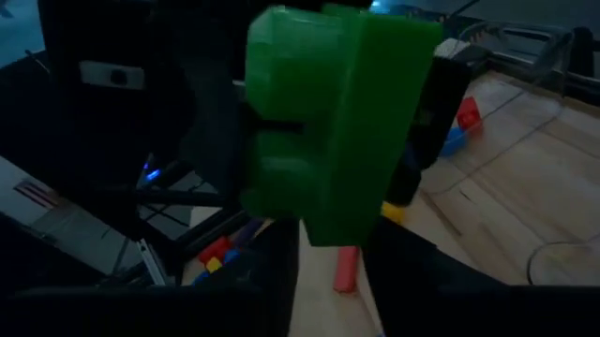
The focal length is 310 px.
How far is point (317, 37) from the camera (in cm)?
7.1
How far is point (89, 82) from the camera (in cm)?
12.8
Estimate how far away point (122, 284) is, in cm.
70.1
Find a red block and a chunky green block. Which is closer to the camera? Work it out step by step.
Red block: at (216, 251), depth ~ 57.2 cm
Chunky green block: at (338, 62), depth ~ 7.2 cm
Compare the depths: 7.2 < 57.2
Answer: chunky green block
